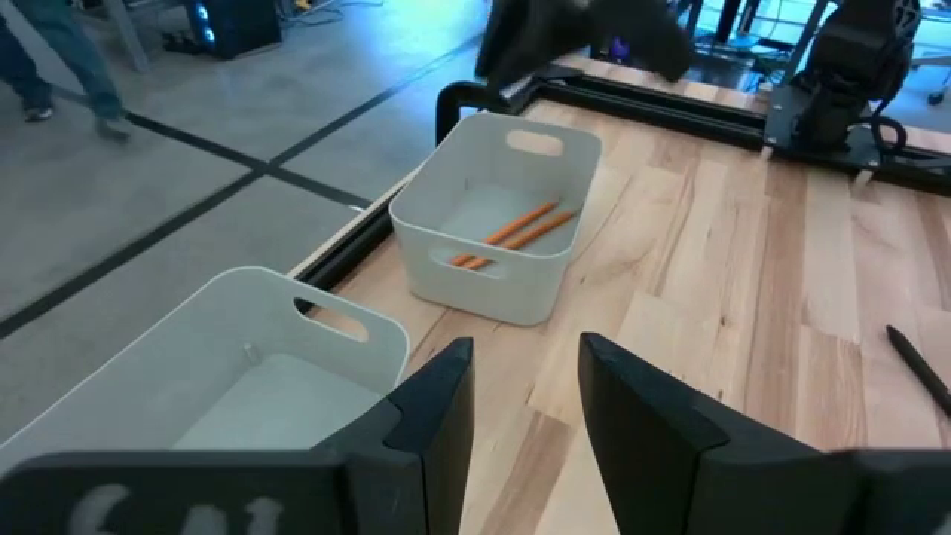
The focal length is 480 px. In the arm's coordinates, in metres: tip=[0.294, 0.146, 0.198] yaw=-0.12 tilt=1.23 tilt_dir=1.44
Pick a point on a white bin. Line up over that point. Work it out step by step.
White bin: at (510, 164)
Where the gripper would land: below the image
Gap right in the image: about 0.024 m
Gap up in the image: about 0.372 m
Image right, in the arm's axes = (cos(yaw), sin(yaw)) = (cos(-0.12), sin(-0.12)) = (0.993, -0.120)
Image up, in the arm's axes = (-sin(yaw), cos(yaw)) = (0.120, 0.993)
Move = gap right * image right + gap up * image up = 0.024 * (0.993, -0.120) + 0.372 * (0.120, 0.993) = (0.068, 0.367) m
Goal = tip + move = (0.294, 0.146) + (0.068, 0.367) = (0.362, 0.513) m
Distance to move = sqrt(0.068^2 + 0.367^2) = 0.373 m
Lined up before the move (within 0.02 m)? 0.373 >= 0.02, so no
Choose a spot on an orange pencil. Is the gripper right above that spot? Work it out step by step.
Orange pencil: at (526, 220)
Where the gripper would land: below the image
Gap right in the image: about 0.039 m
Gap up in the image: about 0.320 m
Image right, in the arm's axes = (cos(yaw), sin(yaw)) = (cos(-0.12), sin(-0.12)) = (0.993, -0.120)
Image up, in the arm's axes = (-sin(yaw), cos(yaw)) = (0.120, 0.993)
Move = gap right * image right + gap up * image up = 0.039 * (0.993, -0.120) + 0.320 * (0.120, 0.993) = (0.077, 0.313) m
Goal = tip + move = (0.294, 0.146) + (0.077, 0.313) = (0.371, 0.459) m
Distance to move = sqrt(0.077^2 + 0.313^2) = 0.322 m
Lined up (within 0.02 m)? 0.322 >= 0.02, so no
